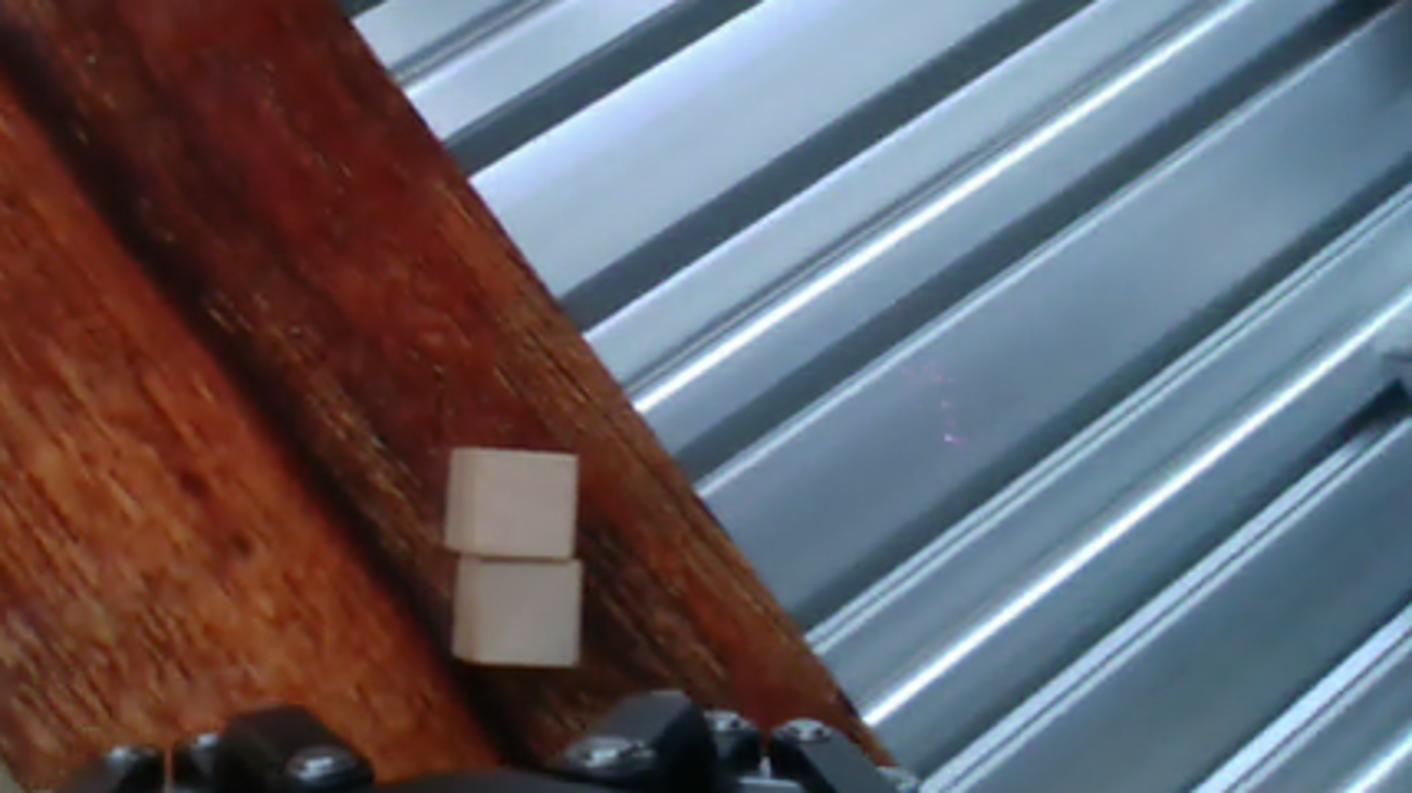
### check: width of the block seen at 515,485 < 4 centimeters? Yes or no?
yes

